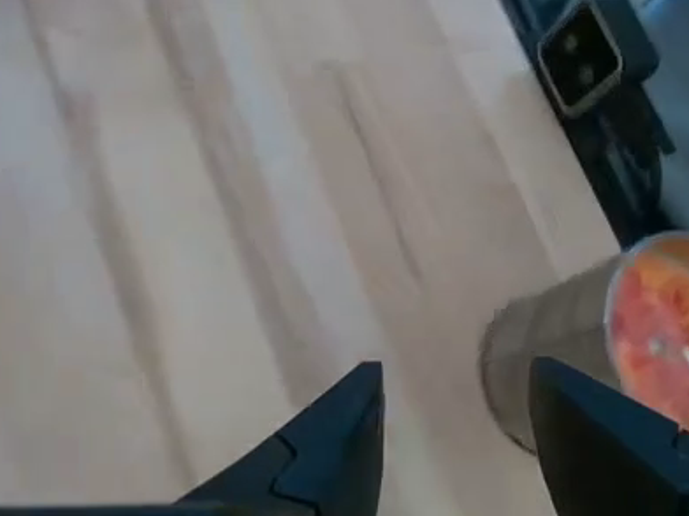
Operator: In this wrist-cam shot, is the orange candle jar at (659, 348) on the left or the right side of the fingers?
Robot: Right.
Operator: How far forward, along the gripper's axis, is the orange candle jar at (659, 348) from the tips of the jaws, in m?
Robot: 0.068 meters.
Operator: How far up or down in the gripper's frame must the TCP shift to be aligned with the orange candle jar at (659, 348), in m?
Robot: Down 0.028 meters.
